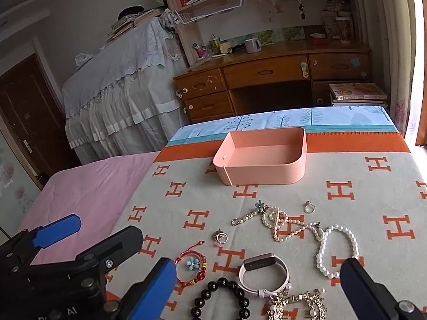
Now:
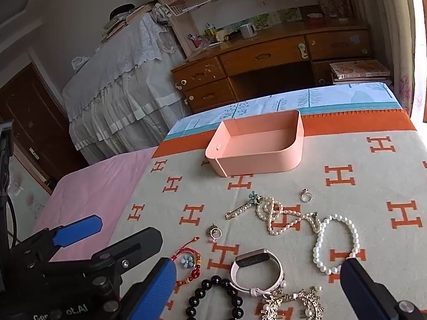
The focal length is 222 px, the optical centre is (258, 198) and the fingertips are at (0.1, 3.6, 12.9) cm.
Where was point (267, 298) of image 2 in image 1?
[274, 299]
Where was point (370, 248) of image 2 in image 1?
[367, 256]
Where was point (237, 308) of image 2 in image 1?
[244, 308]
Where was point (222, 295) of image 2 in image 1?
[228, 296]
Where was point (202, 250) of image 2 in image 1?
[208, 254]
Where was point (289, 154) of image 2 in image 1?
[294, 168]
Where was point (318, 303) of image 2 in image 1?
[322, 304]
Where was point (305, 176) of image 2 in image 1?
[307, 189]
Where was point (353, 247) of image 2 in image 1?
[353, 255]
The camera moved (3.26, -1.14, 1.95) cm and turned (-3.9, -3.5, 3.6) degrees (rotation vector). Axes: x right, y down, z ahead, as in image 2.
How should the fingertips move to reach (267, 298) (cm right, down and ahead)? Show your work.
Match in image 1: (274, 299)
Lens distortion: small
Without the rotation = (274, 299) rotated by (3.9, 3.5, -3.6) degrees = (293, 280)
Parallax in x = 293 - 267 = 26 px
Pixels from centre = 293 - 258 = 35 px
Depth = (focal length * move right - pixels from centre * move ahead) / parallax = (222 * 3.26 - 35 * 1.95) / 26 = (723.72 - 68.25) / 26 = 655.47 / 26 = 25.2 cm
Right of the camera ≈ 1.2 cm
Down from the camera ≈ 12.2 cm
Offset = (right, down, depth) - fingertips = (1.2, 12.2, 25.2) - (0.1, 3.6, 12.9) = (1.1, 8.6, 12.3) cm
Between the fingers? no
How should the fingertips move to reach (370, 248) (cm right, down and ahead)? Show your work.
Match in image 1: (367, 256)
Lens distortion: too large to triangulate
Depth ≈ 25.0 cm
Right of the camera ≈ 14.2 cm
Down from the camera ≈ 6.3 cm
Offset = (right, down, depth) - fingertips = (14.2, 6.3, 25.0) - (0.1, 3.6, 12.9) = (14.1, 2.7, 12.1) cm
Between the fingers? no
